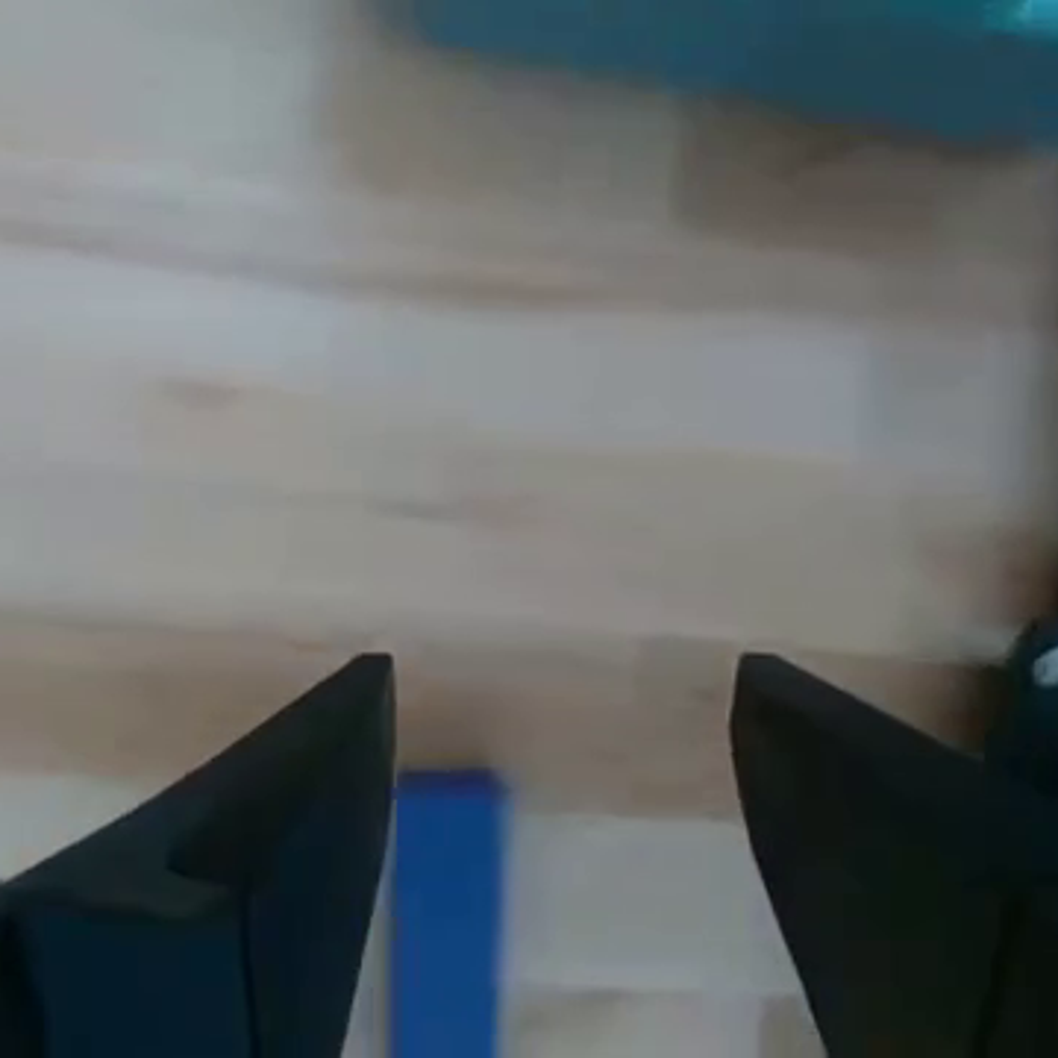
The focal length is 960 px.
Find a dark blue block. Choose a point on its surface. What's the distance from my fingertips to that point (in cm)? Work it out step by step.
Where the fingertips would meet: at (570, 697), depth ≈ 10.9 cm
Dark blue block: at (445, 865), depth ≈ 20.4 cm
Ahead = object depth - fingertip depth = 20.4 - 10.9 = 9.5 cm
Right of the fingertips ≈ -1.7 cm
Down from the fingertips ≈ 5.2 cm
Distance = √(ahead² + right² + down²) = √(9.5² + (-1.7)² + 5.2²) = 11.0 cm
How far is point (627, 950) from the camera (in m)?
0.229
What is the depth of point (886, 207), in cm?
21.4
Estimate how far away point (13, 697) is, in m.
0.204
